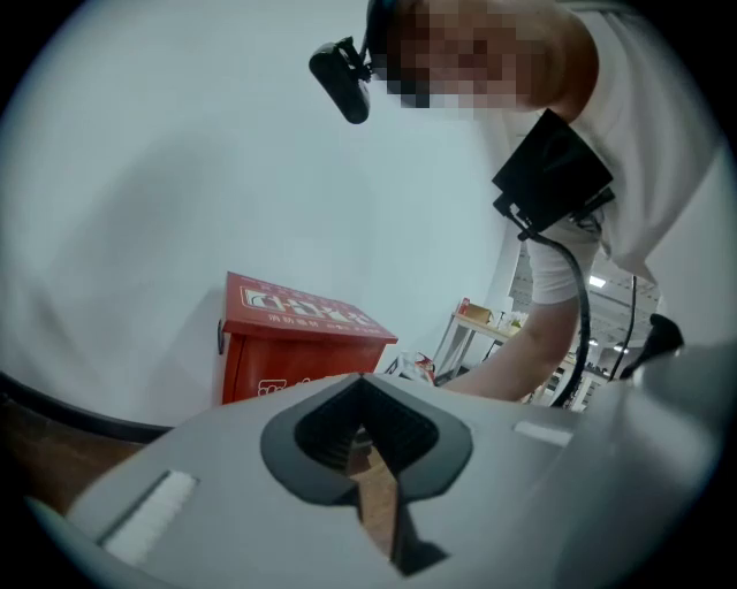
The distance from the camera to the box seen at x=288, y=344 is 206 mm.
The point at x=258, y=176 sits 271 mm from the camera.
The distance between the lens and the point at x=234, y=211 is 263 mm.
